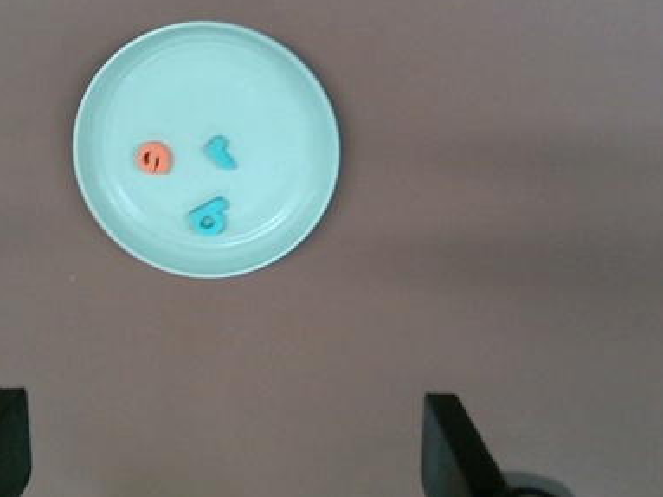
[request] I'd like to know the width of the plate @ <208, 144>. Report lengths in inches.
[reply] 7.8
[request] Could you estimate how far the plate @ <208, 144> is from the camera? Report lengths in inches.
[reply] 20.3
